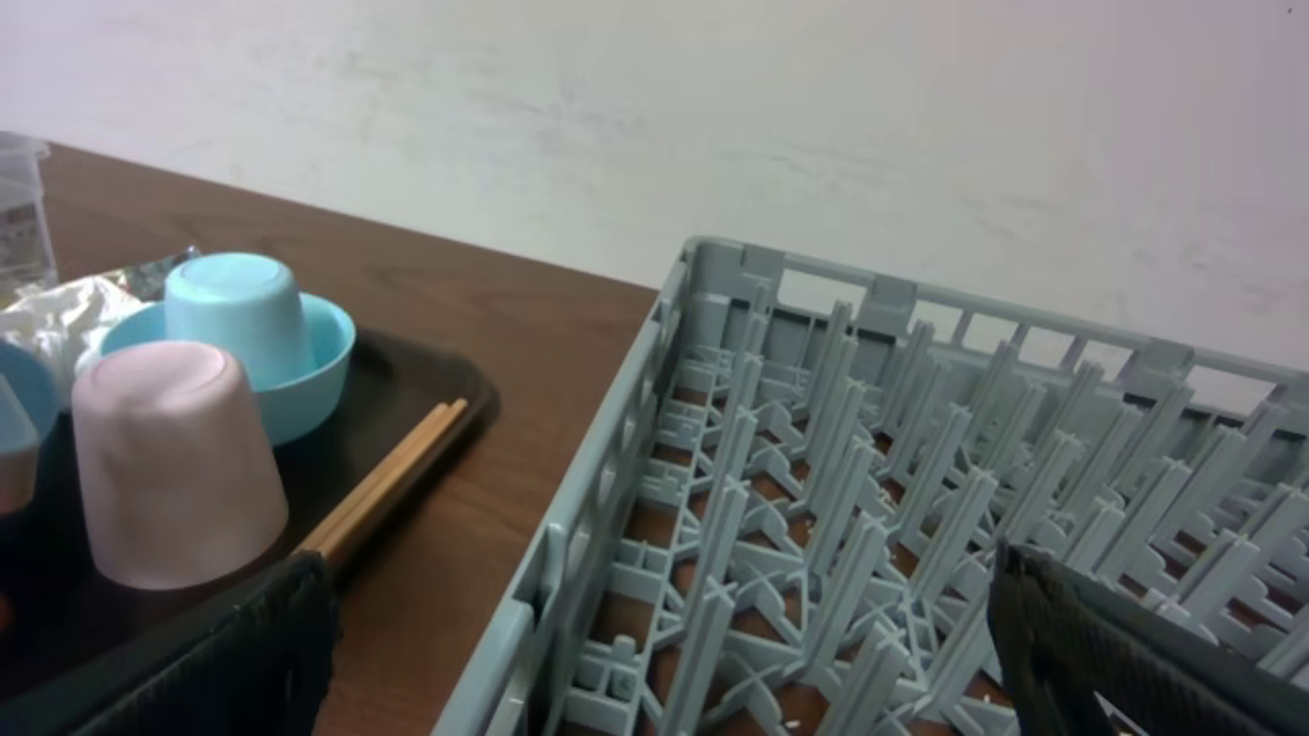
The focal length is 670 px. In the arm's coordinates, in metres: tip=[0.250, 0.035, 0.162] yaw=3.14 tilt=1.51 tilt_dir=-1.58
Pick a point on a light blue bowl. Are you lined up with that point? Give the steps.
Light blue bowl: pixel (297, 401)
Where the gripper would land, going straight down: below the image
Gap right in the image: about -0.164 m
Gap up in the image: about 0.221 m
Image right, in the arm's axes = (cos(yaw), sin(yaw)) = (cos(3.14), sin(3.14)) = (-1.000, 0.002)
Image up, in the arm's axes = (-sin(yaw), cos(yaw)) = (-0.002, -1.000)
Move = gap right * image right + gap up * image up = -0.164 * (-1.000, 0.002) + 0.221 * (-0.002, -1.000) = (0.164, -0.221) m
New position = tip + move = (0.250, 0.035) + (0.164, -0.221) = (0.414, -0.186) m
Length of the move = sqrt(0.164^2 + (-0.221)^2) = 0.275 m
Lined up (within 0.02 m)? 0.275 >= 0.02, so no
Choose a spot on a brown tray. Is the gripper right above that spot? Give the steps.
Brown tray: pixel (70, 614)
Where the gripper would land, going straight down: below the image
Gap right in the image: about -0.203 m
Gap up in the image: about 0.111 m
Image right, in the arm's axes = (cos(yaw), sin(yaw)) = (cos(3.14), sin(3.14)) = (-1.000, 0.002)
Image up, in the arm's axes = (-sin(yaw), cos(yaw)) = (-0.002, -1.000)
Move = gap right * image right + gap up * image up = -0.203 * (-1.000, 0.002) + 0.111 * (-0.002, -1.000) = (0.203, -0.111) m
New position = tip + move = (0.250, 0.035) + (0.203, -0.111) = (0.453, -0.076) m
Length of the move = sqrt(0.203^2 + (-0.111)^2) = 0.231 m
Lined up (within 0.02 m)? 0.231 >= 0.02, so no
